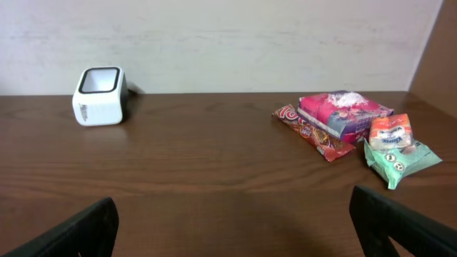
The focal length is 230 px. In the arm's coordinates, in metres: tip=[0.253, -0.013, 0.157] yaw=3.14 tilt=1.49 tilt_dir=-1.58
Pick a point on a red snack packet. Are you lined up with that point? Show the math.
Red snack packet: at (330, 146)
Where the gripper would land, going straight down: below the picture
Gap right in the picture ~ 0.177 m
Gap up in the picture ~ 0.255 m
Picture right, in the arm's axes = (cos(yaw), sin(yaw)) = (cos(3.14), sin(3.14)) = (-1.000, 0.002)
Picture up, in the arm's axes = (-sin(yaw), cos(yaw)) = (-0.002, -1.000)
Move = gap right * picture right + gap up * picture up = 0.177 * (-1.000, 0.002) + 0.255 * (-0.002, -1.000) = (-0.178, -0.255) m
New position = tip + move = (0.253, -0.013) + (-0.178, -0.255) = (0.075, -0.268) m
Distance to move = sqrt((-0.178)**2 + (-0.255)**2) = 0.311 m
Lined up (within 0.02 m)? 0.311 >= 0.02, so no
